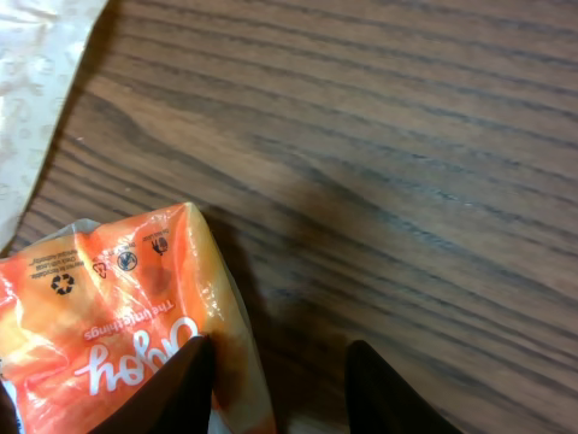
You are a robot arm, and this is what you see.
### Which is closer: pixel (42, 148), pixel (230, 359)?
pixel (230, 359)

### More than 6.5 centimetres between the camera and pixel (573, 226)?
yes

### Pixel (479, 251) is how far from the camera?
approximately 10.6 centimetres

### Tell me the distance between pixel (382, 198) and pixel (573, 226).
approximately 5.0 centimetres

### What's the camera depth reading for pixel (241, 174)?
approximately 11.5 centimetres

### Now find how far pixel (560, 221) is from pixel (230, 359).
approximately 9.3 centimetres

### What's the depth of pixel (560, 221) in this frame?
approximately 10.4 centimetres

